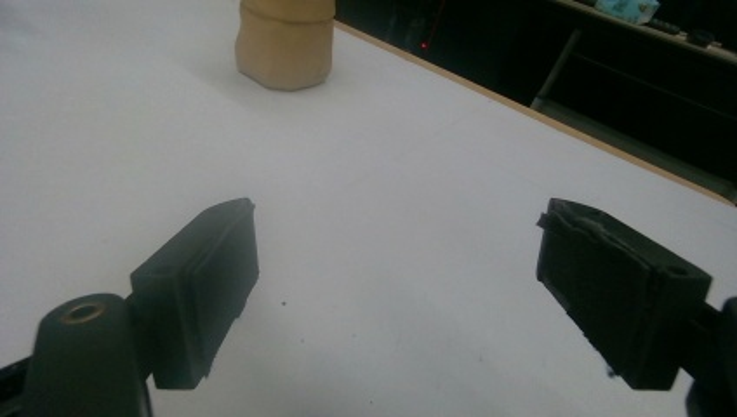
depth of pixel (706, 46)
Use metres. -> 1.024m
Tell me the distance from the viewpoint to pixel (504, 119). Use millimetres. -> 399mm
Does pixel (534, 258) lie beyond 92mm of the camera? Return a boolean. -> true
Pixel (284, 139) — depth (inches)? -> 10.3in
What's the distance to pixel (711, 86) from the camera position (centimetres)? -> 127.5cm
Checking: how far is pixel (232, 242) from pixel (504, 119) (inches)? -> 14.8in
